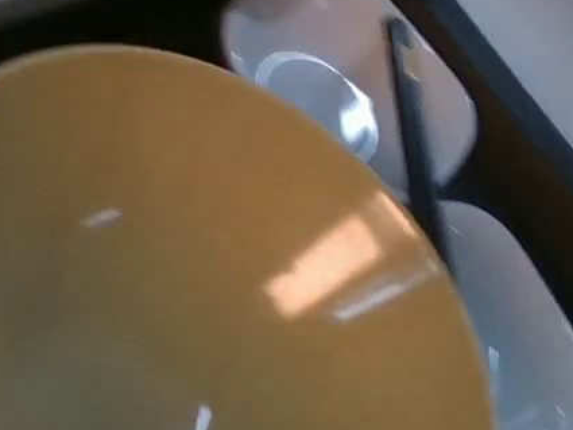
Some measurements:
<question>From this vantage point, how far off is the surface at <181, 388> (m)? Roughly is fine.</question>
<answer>0.46 m</answer>
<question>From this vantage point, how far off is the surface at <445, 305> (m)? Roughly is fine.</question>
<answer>0.44 m</answer>
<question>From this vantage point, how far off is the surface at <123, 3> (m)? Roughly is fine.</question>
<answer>0.57 m</answer>
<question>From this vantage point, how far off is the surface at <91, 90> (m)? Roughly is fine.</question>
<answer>0.42 m</answer>
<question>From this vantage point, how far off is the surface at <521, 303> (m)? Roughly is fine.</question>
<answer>0.58 m</answer>
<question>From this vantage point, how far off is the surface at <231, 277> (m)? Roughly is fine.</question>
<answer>0.46 m</answer>
